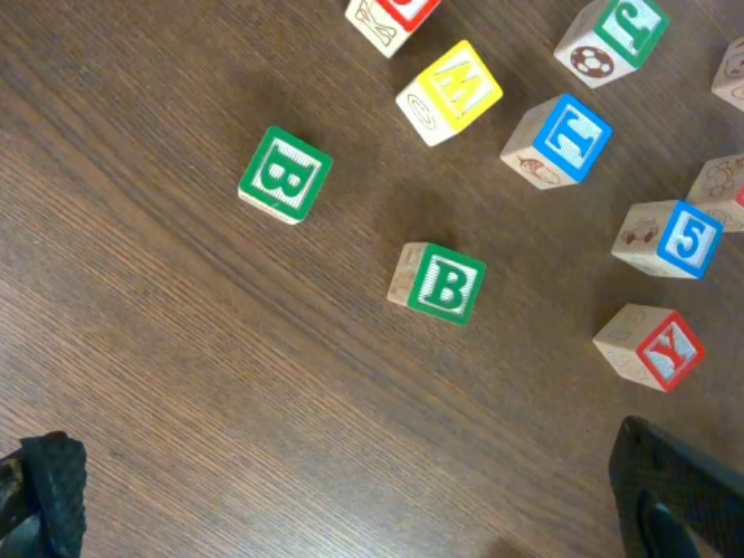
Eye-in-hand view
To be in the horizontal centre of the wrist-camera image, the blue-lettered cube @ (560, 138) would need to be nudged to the left.
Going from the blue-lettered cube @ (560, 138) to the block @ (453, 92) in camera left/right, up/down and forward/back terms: 5.0 cm left, 1.7 cm up and 0.9 cm back.
